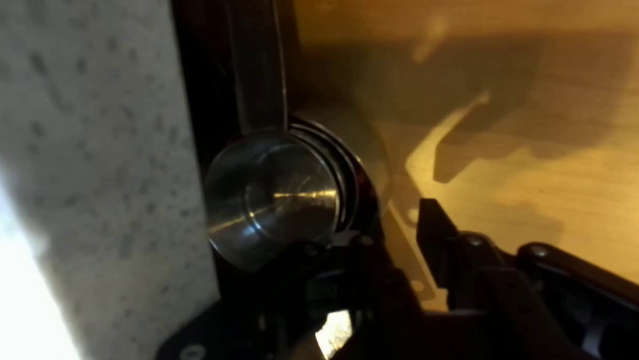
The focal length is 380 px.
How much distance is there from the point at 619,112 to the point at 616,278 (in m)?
0.083

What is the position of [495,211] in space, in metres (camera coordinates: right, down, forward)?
(0.088, 0.016, 0.191)

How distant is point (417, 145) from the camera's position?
0.190 metres

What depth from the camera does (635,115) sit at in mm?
153

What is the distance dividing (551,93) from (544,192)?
0.153 ft

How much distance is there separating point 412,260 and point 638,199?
0.109m

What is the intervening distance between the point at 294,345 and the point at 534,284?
74mm

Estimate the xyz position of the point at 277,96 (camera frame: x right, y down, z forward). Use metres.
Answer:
(-0.017, -0.034, 0.158)

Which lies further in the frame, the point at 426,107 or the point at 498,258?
the point at 426,107

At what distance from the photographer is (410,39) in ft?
0.557

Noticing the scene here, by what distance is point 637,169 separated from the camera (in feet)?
0.529

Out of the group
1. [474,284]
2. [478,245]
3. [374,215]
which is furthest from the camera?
[374,215]

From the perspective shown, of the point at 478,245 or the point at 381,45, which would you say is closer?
the point at 478,245

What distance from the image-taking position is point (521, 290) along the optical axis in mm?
95

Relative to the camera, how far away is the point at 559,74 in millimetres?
156

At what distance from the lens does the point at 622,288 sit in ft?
0.334

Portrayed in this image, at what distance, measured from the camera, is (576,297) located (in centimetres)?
10.5

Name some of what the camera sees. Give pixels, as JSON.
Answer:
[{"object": "smaller pot", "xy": [281, 200]}]
